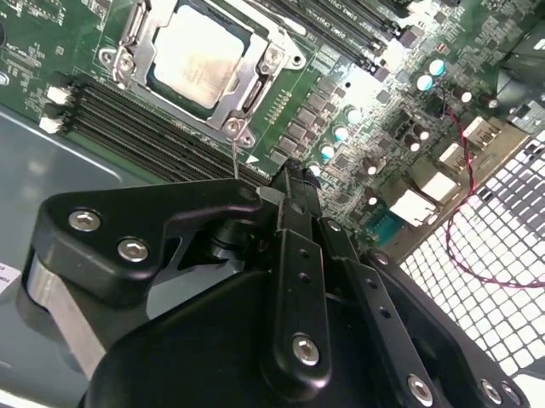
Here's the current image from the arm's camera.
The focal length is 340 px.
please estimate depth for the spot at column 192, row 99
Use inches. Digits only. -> 7.7
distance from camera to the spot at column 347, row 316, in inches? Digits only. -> 3.4
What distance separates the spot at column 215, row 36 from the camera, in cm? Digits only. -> 17.8
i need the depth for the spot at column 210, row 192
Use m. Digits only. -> 0.102
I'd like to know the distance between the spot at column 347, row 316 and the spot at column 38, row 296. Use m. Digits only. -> 0.072
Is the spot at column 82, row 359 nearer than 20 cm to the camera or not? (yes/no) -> yes
